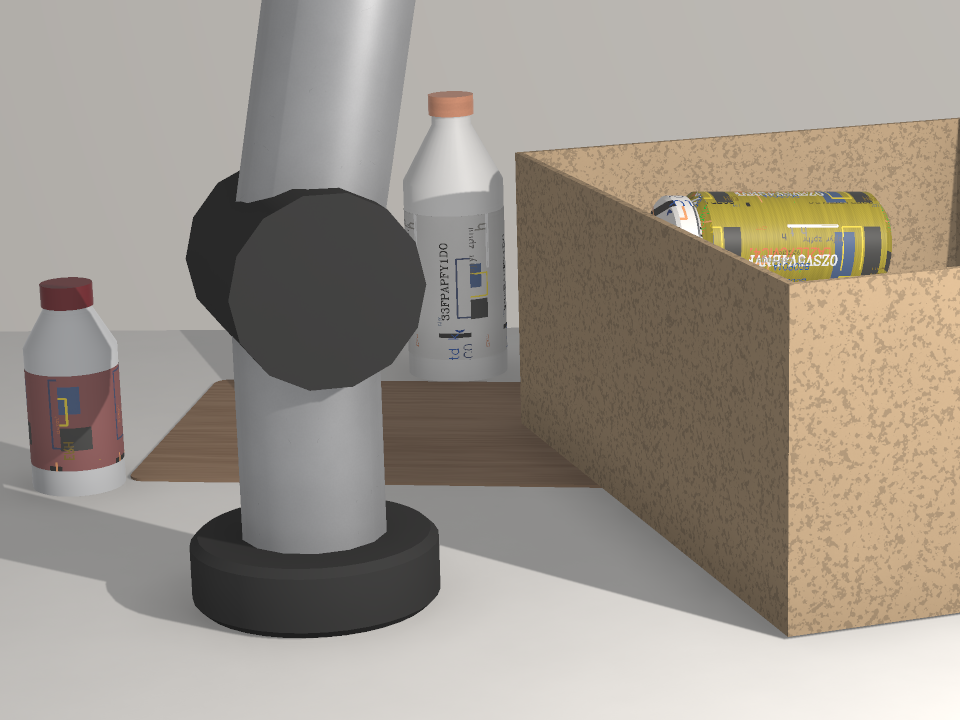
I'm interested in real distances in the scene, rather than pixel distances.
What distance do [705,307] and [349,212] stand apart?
0.634ft

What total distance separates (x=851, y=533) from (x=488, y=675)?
184mm

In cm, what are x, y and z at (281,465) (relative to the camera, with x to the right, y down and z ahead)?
(-9.5, 5.1, 118.4)

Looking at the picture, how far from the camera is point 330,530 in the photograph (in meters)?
1.193

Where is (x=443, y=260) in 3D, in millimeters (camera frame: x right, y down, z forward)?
(-24, -65, 1619)

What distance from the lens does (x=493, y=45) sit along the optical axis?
13.587ft

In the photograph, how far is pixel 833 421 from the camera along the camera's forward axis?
1142 mm

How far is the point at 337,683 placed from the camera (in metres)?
1.123

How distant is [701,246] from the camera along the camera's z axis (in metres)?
1.216

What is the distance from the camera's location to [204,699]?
1.109m

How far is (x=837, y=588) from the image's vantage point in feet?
3.815

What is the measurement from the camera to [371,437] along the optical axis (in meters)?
1.197

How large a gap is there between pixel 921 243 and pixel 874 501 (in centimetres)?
45.8

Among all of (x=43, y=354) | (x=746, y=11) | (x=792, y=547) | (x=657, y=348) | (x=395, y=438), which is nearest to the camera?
(x=792, y=547)

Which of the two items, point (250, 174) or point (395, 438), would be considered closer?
point (250, 174)

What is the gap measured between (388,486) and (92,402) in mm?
175

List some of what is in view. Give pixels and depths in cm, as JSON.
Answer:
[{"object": "bottle", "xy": [457, 248], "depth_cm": 161.6}]

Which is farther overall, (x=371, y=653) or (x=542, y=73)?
(x=542, y=73)
